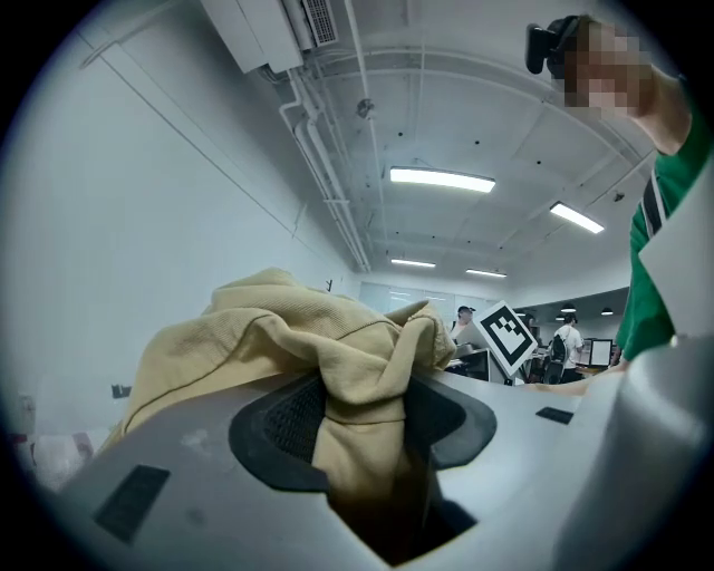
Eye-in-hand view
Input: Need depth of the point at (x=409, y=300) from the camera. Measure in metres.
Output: around 5.31 meters
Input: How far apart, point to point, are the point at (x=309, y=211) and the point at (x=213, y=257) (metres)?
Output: around 1.73 meters
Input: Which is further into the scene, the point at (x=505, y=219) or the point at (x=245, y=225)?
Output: the point at (x=505, y=219)
